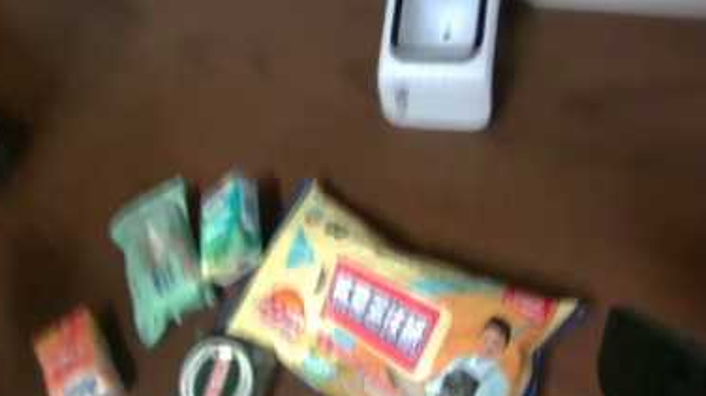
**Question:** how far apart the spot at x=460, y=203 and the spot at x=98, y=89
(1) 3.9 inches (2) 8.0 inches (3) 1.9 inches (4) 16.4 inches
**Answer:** (4)

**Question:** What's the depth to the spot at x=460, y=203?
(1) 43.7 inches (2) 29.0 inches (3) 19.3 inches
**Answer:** (3)

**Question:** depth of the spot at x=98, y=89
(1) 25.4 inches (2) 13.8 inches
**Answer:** (1)

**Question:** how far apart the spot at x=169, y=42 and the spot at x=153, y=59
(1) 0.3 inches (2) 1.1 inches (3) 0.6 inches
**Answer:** (2)

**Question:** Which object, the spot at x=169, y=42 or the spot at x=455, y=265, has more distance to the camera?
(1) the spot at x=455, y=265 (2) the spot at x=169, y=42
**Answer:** (2)

